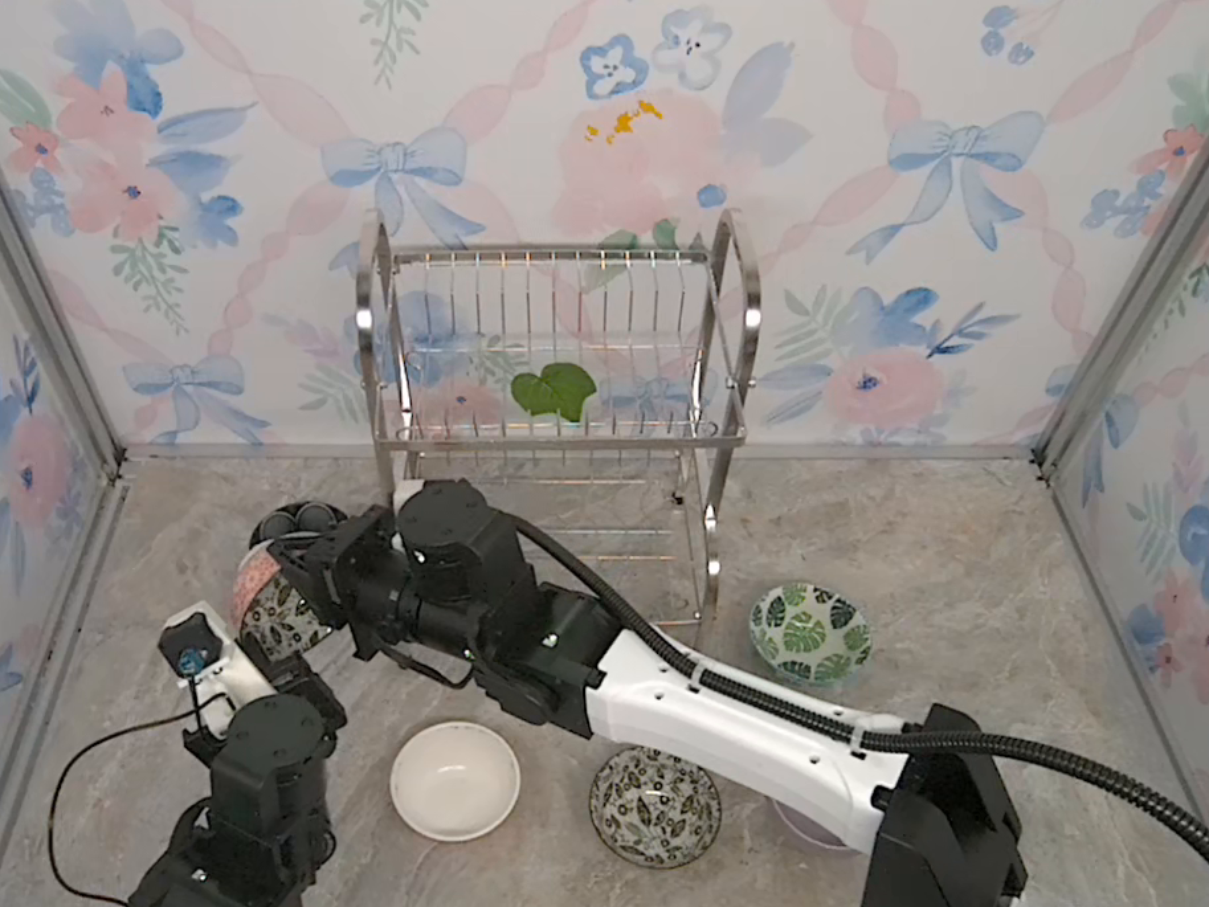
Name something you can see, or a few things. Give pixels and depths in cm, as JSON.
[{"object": "orange bowl white inside", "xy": [456, 780], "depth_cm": 93.1}, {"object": "green leaf pattern bowl", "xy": [807, 630], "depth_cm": 105.4}, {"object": "green leaf rack ornament", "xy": [560, 385], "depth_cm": 90.3}]
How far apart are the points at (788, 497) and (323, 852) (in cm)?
75.5
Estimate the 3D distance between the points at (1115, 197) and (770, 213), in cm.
35.0
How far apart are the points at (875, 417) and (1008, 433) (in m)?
0.180
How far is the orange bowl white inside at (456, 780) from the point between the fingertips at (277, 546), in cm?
30.8
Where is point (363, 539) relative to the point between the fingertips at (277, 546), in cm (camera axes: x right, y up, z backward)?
7.8, 0.4, 7.6
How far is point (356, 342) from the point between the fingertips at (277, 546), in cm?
17.8
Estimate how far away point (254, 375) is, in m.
1.176
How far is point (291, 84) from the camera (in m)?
0.927
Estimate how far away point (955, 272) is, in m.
1.072
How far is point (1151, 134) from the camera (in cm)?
95.9
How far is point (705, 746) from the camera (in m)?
0.570
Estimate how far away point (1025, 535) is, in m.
1.153
